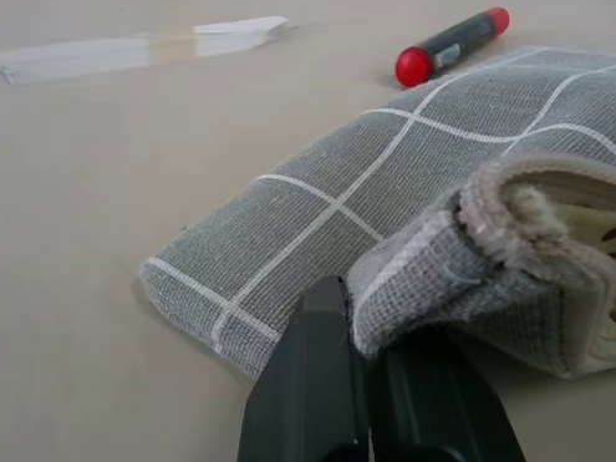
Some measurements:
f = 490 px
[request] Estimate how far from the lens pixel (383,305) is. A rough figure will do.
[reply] About 0.07 meters
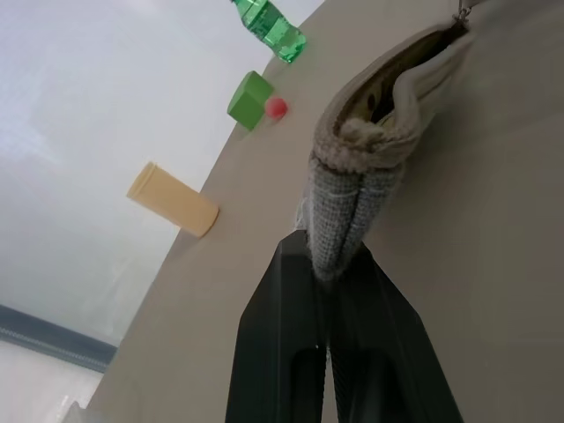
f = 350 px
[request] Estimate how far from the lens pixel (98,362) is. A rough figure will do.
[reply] About 0.68 meters
